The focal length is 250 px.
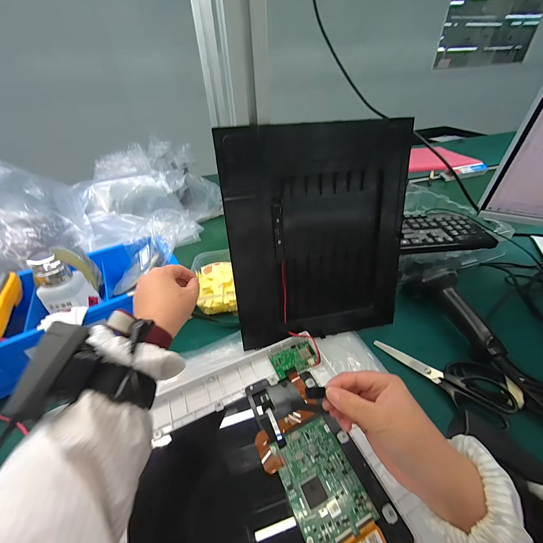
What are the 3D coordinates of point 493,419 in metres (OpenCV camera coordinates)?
(0.262, 0.175, 0.300)

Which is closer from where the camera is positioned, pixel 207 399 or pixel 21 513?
pixel 21 513

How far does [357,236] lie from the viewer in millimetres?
353

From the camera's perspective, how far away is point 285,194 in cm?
31.0

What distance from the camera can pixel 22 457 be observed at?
160 millimetres

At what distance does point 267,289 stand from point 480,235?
0.433 meters

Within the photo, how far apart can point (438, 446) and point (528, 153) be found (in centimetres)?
48.5

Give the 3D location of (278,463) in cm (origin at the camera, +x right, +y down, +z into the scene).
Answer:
(0.7, 20.2, 26.7)

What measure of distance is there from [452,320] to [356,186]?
0.266 meters

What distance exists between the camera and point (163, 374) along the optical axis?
235 millimetres

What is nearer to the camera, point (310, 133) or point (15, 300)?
point (310, 133)

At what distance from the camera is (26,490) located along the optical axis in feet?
0.481

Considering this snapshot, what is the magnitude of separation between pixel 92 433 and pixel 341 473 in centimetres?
23.1

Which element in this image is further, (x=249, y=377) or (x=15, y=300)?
(x=15, y=300)

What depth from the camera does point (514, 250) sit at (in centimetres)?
52.8

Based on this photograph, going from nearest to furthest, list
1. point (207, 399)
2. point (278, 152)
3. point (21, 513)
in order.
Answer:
point (21, 513)
point (278, 152)
point (207, 399)

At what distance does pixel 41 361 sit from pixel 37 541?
0.353 ft

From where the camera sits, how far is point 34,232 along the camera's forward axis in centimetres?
54.1

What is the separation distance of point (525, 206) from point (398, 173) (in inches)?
12.97

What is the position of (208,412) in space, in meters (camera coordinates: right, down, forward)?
(-0.079, 0.178, 0.321)

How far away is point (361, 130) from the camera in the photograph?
303 mm

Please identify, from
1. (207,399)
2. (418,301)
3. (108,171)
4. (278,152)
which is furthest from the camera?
(108,171)

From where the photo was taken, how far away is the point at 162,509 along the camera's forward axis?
0.293 m
